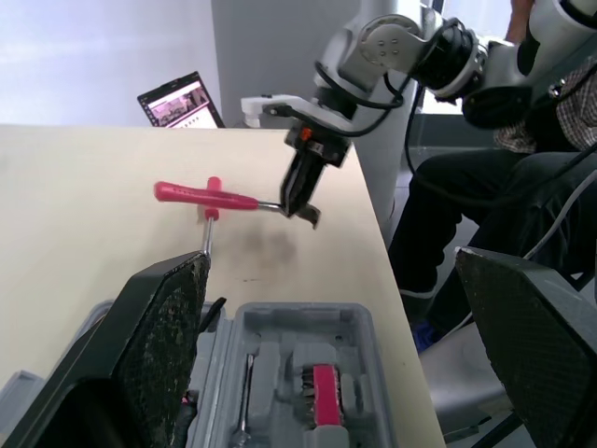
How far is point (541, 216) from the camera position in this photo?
71.1 cm

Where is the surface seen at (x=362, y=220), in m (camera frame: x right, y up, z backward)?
(0.079, 0.010, -0.465)

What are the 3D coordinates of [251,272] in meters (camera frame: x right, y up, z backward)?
(-0.052, -0.047, -0.390)

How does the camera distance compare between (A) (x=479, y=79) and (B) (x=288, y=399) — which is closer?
(B) (x=288, y=399)

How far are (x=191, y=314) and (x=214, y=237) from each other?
1.176 ft

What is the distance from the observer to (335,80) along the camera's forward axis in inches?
13.09

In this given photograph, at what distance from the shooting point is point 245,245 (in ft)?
1.401

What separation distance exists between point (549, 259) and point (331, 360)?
0.697m

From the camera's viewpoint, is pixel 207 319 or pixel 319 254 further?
pixel 319 254

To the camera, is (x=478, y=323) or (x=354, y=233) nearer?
(x=478, y=323)

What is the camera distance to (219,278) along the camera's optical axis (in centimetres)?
38.3

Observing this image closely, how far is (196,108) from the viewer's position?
1.042m

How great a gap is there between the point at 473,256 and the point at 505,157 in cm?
97.6

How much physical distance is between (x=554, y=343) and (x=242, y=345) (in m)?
0.261

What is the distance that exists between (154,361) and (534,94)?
14.92 inches

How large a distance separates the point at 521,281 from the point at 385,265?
1.080 ft

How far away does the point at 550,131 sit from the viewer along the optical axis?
0.929 m

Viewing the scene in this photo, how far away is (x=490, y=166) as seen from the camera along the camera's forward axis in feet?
2.988

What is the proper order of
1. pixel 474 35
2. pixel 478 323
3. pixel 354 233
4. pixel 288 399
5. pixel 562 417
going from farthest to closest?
1. pixel 354 233
2. pixel 474 35
3. pixel 288 399
4. pixel 478 323
5. pixel 562 417

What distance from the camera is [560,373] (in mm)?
64

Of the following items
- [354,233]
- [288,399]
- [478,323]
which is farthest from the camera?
[354,233]

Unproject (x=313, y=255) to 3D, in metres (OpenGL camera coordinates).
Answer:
(0.015, -0.030, -0.413)

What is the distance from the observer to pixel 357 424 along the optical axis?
248 millimetres
